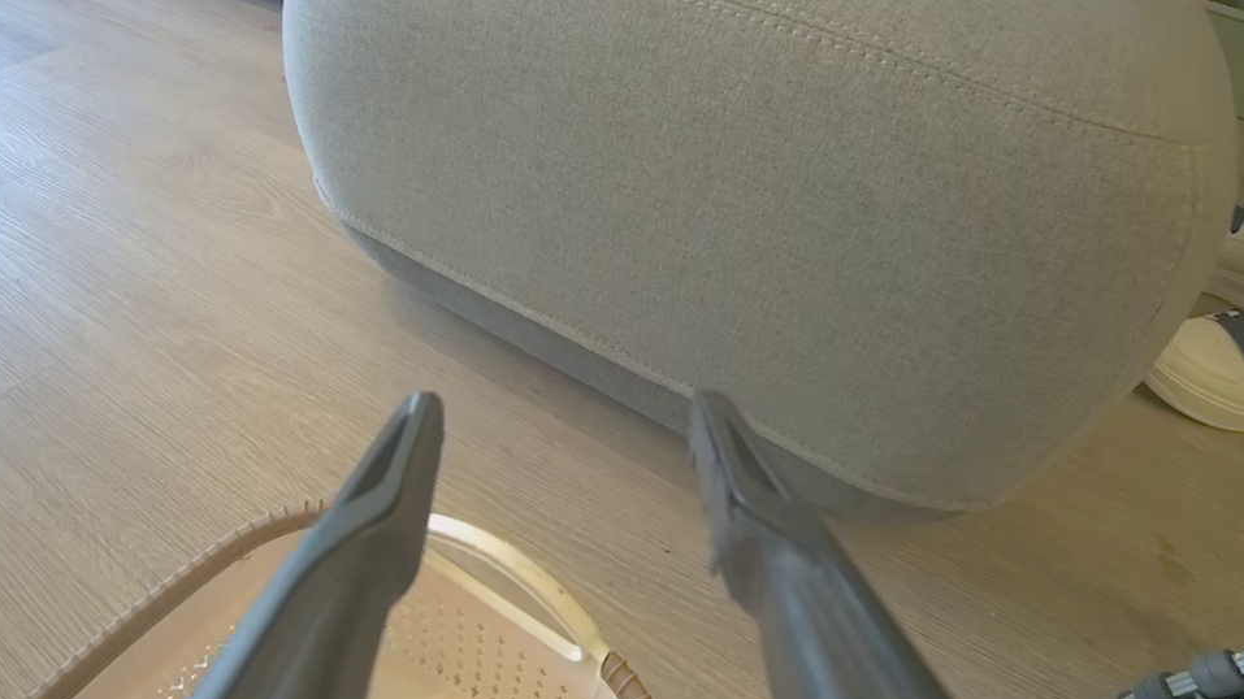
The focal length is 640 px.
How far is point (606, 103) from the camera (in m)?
0.33
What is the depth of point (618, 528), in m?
0.48
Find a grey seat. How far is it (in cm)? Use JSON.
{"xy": [772, 185], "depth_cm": 30.6}
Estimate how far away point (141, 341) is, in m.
0.56
